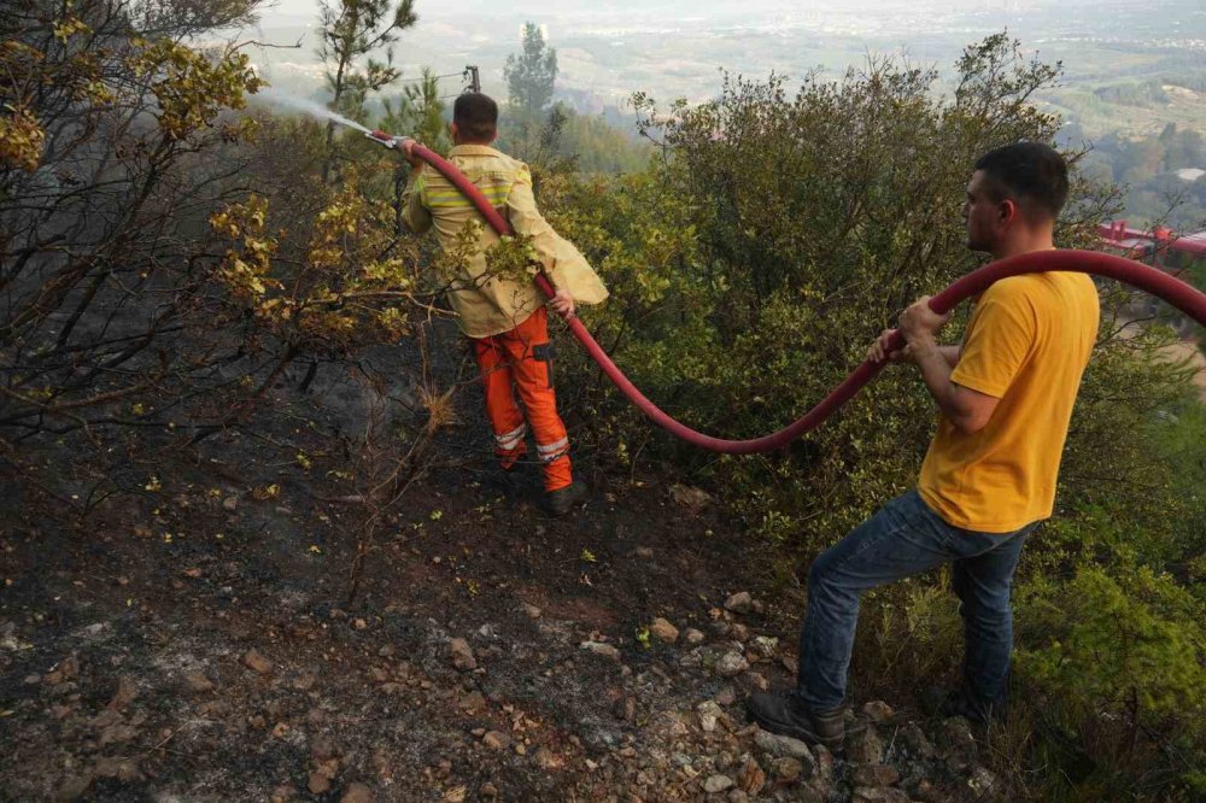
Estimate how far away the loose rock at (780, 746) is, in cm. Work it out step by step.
Endpoints: (753, 739), (813, 756)
True size ≈ 21.3 cm
Size in the image = √((813 - 753)² + (756 - 739)²) = 62 px
Focal length ≈ 800 px
Distance = focal length · true size / size in the image = 800 · 21.3 / 62 = 274.8 cm
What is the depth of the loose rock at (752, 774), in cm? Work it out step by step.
Endpoints: (752, 758), (752, 795)
True size ≈ 11.8 cm
Size in the image = 795 - 758 = 37 px
Distance = focal length · true size / size in the image = 800 · 11.8 / 37 = 255.1 cm
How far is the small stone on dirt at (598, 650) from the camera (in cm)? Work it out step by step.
Endpoints: (581, 642), (620, 655)
True size ≈ 16.2 cm
Size in the image = √((620 - 581)² + (655 - 642)²) = 41 px
Distance = focal length · true size / size in the image = 800 · 16.2 / 41 = 316.1 cm
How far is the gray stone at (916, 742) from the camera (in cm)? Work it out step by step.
Endpoints: (906, 722), (932, 758)
True size ≈ 15.6 cm
Size in the image = √((932 - 906)² + (758 - 722)²) = 44 px
Distance = focal length · true size / size in the image = 800 · 15.6 / 44 = 283.6 cm
